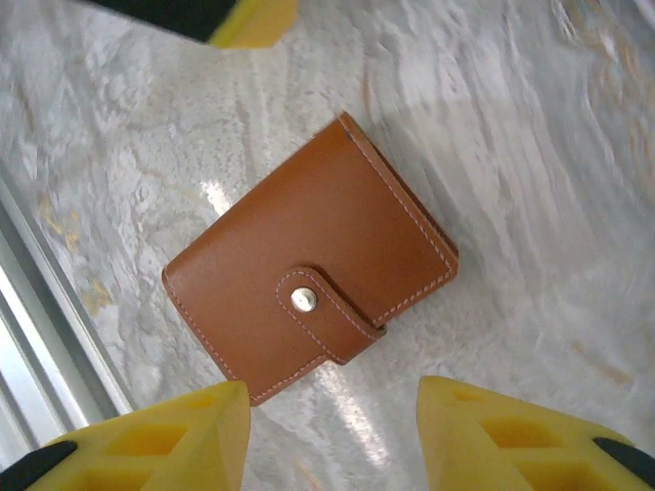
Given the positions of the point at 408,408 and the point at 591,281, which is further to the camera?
the point at 408,408

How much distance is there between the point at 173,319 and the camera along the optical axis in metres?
0.196

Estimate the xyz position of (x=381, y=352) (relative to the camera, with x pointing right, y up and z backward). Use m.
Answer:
(0.022, -0.045, -0.169)

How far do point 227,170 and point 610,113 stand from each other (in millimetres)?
153

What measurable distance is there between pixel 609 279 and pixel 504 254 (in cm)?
3.7

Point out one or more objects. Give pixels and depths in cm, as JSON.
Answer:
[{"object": "holder", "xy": [31, 339], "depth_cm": 22.1}, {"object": "cover", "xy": [308, 297], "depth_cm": 14.7}]

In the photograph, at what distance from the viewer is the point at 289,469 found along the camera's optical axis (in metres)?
0.184

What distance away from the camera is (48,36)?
0.206m

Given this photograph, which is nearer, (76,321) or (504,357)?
(504,357)

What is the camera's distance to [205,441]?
0.065 meters

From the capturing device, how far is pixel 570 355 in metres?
0.149

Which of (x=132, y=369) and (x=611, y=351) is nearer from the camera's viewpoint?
(x=611, y=351)

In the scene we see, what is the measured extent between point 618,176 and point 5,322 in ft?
1.002

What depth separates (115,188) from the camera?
7.90 inches

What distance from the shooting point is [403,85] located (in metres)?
0.160

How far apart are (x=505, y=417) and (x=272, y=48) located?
0.166 m

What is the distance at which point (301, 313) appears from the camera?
0.492 feet

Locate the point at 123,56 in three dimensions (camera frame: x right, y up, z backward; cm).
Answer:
(-10.1, 9.3, -19.5)
